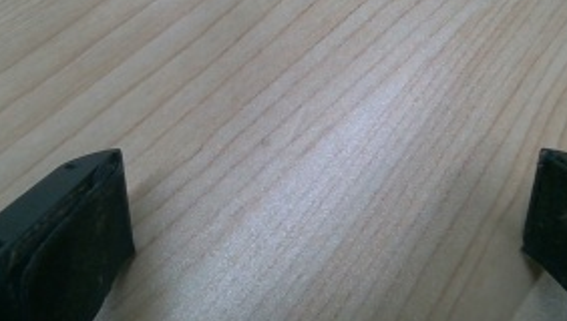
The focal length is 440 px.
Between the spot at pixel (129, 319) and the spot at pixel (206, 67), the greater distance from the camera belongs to the spot at pixel (206, 67).
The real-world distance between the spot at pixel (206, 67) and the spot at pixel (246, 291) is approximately 5.9 centimeters.
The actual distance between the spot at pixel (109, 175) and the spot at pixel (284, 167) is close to 4.1 centimeters.
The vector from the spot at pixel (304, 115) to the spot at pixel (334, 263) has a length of 3.7 centimeters.
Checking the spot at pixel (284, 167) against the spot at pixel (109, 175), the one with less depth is the spot at pixel (109, 175).
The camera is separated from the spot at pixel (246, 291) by 9.4 centimeters.
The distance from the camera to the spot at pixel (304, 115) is 11.1 centimeters.
